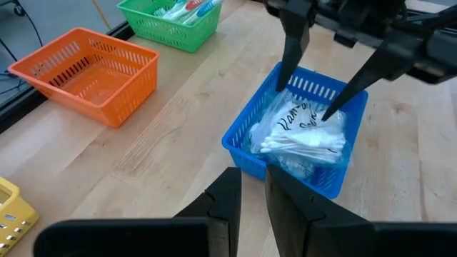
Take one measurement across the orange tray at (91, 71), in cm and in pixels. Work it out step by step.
Physical size ~ 15.1 cm
Edges: (40, 49), (148, 95)
Size in the image = sqrt((148 - 40)**2 + (95 - 49)**2) = 117 px
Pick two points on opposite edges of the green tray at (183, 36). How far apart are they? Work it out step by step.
Physical size ~ 15.2 cm
Edges: (127, 20), (215, 29)
Size in the image = sqrt((215 - 127)**2 + (29 - 20)**2) = 88 px
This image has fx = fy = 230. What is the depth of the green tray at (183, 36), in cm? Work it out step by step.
Depth = focal length * physical size / size in the image = 230 * 15.2 / 88 = 39.7 cm
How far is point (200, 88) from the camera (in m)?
0.346
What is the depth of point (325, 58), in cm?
39.6
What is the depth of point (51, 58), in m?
0.315
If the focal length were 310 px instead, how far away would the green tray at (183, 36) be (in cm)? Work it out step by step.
Depth = focal length * physical size / size in the image = 310 * 15.2 / 88 = 53.5 cm
